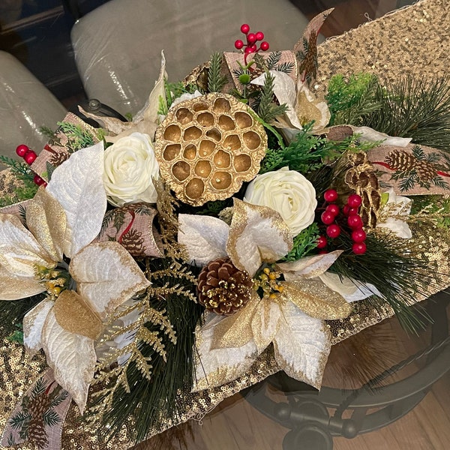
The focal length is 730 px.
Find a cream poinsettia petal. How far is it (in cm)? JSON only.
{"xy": [81, 196], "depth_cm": 65.4}
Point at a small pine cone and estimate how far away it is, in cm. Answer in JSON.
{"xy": [223, 287], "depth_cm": 64.8}
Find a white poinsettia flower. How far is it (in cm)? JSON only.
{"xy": [270, 310], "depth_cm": 68.7}
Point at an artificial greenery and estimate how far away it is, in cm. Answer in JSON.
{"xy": [154, 359], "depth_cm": 67.7}
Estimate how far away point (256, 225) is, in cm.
62.8
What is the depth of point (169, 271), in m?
0.656
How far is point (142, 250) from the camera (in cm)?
64.5
